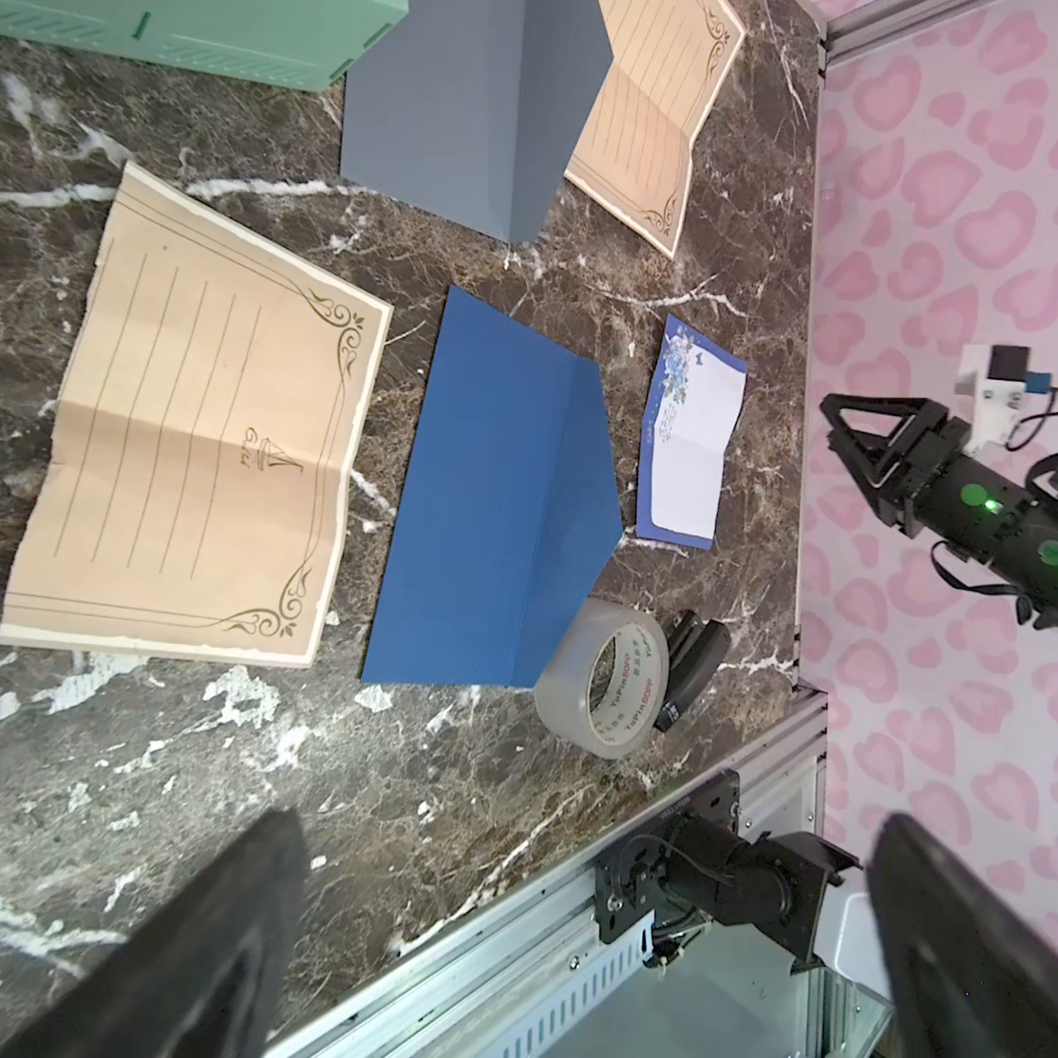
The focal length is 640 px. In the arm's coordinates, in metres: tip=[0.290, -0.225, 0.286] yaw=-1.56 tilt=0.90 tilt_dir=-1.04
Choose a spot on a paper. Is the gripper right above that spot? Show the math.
Paper: pixel (181, 549)
Where the gripper would land: (138, 590)
Offset right in the picture ≈ 0.017 m
Offset up in the picture ≈ 0.014 m
Picture right, in the arm's axes = (cos(yaw), sin(yaw)) = (cos(-1.56), sin(-1.56)) = (0.011, -1.000)
Picture up, in the arm's axes = (-sin(yaw), cos(yaw)) = (1.000, 0.011)
Move = offset right × picture right + offset up × picture up = 0.017 × (0.011, -1.000) + 0.014 × (1.000, 0.011) = (0.014, -0.017) m
New position = tip + move = (0.290, -0.225) + (0.014, -0.017) = (0.304, -0.242) m
Length of the move = √(0.014² + (-0.017)²) = 0.022 m
Lined up (within 0.02 m)? 0.022 ≥ 0.02, so no
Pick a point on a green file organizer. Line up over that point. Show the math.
Green file organizer: pixel (270, 10)
Where the gripper would land: (138, 590)
Offset right in the picture ≈ 0.039 m
Offset up in the picture ≈ 0.212 m
Picture right, in the arm's axes = (cos(yaw), sin(yaw)) = (cos(-1.56), sin(-1.56)) = (0.011, -1.000)
Picture up, in the arm's axes = (-sin(yaw), cos(yaw)) = (1.000, 0.011)
Move = offset right × picture right + offset up × picture up = 0.039 × (0.011, -1.000) + 0.212 × (1.000, 0.011) = (0.212, -0.037) m
New position = tip + move = (0.290, -0.225) + (0.212, -0.037) = (0.502, -0.262) m
Length of the move = √(0.212² + (-0.037)²) = 0.215 m
Lined up before moving (within 0.02 m)? 0.215 ≥ 0.02, so no
